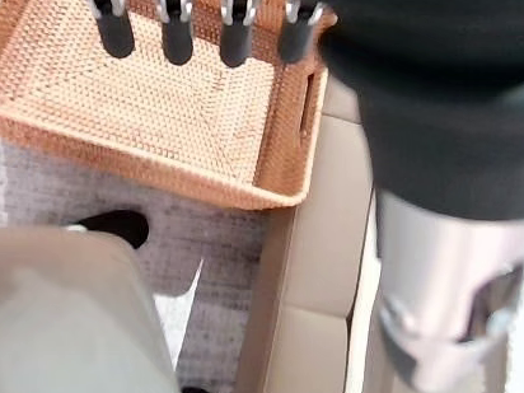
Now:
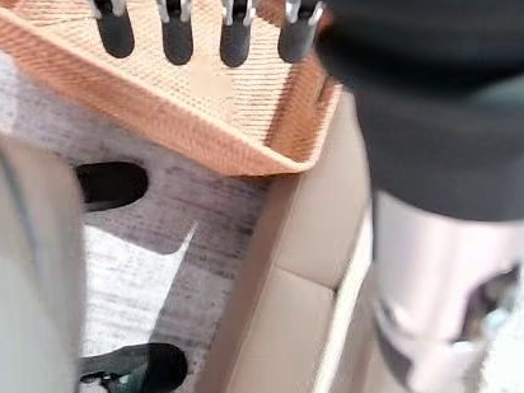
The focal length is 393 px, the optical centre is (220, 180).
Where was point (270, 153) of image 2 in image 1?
[260, 192]
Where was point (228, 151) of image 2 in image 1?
[220, 193]
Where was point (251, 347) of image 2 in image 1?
[272, 391]
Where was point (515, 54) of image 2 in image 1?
on the gripper
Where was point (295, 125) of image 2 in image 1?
[283, 154]
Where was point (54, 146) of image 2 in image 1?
[49, 207]
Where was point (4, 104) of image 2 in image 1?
out of view
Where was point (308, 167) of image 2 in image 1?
[300, 199]
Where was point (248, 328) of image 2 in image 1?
[267, 371]
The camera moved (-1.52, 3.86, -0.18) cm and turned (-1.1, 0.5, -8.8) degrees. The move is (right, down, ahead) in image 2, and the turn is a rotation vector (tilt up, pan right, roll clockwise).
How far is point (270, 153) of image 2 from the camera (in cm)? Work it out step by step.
Match in image 1: (260, 192)
Lens distortion: small
Corrected for the turn = (260, 192) rotated by (1.1, -0.5, 8.8) degrees = (255, 190)
Shift in y = 190 - 153 = 37 px
Pixels from centre = 190 - 180 = 10 px
Depth = (focal length · move down - pixels from centre · move ahead) / shift = (393 · 3.86 - 10 · (-0.18)) / 37 = (1516.98 - (-1.8)) / 37 = 1518.78 / 37 = 41.0 cm
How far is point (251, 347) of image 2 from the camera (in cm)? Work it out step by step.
Match in image 1: (272, 391)
Lens distortion: small
Corrected for the turn = (272, 391) rotated by (1.1, -0.5, 8.8) degrees = (236, 386)
Shift in y = 386 - 347 = 39 px
Pixels from centre = 386 - 180 = 206 px
Depth = (focal length · move down - pixels from centre · move ahead) / shift = (393 · 3.86 - 206 · (-0.18)) / 39 = (1516.98 - (-37.08)) / 39 = 1554.06 / 39 = 39.8 cm
